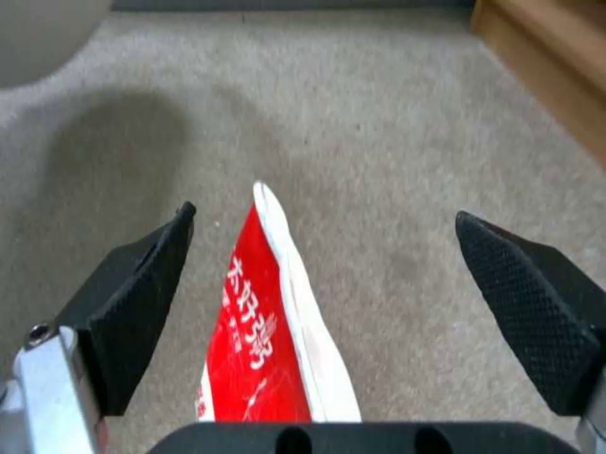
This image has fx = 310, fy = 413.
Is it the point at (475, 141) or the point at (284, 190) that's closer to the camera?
The point at (284, 190).
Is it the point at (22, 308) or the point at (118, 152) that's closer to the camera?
The point at (22, 308).
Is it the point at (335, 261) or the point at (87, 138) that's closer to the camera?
The point at (335, 261).
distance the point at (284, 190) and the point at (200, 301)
12 centimetres.
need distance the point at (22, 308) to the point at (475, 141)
48 centimetres.
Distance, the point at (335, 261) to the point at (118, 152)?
26 centimetres.
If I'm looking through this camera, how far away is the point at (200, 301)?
25 centimetres.
